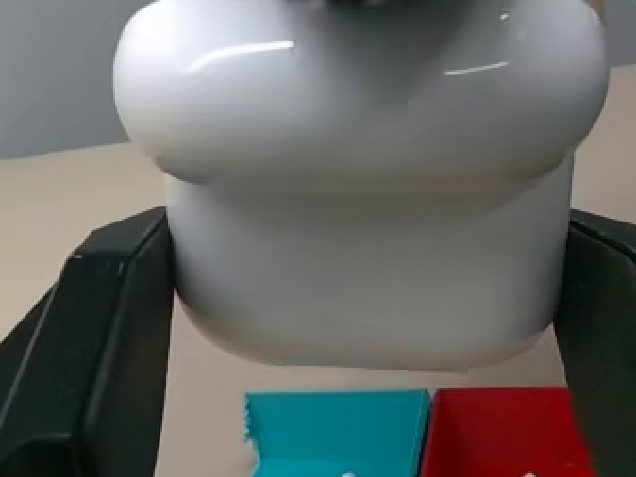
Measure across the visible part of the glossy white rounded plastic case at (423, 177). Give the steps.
Real span ≈ 4.6 cm
Edges: (168, 188), (570, 172)
Span in pixels = √((570 − 168)² + (188 − 172)²) = 402 px
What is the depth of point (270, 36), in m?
0.073
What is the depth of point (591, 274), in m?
0.084
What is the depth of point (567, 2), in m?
0.071
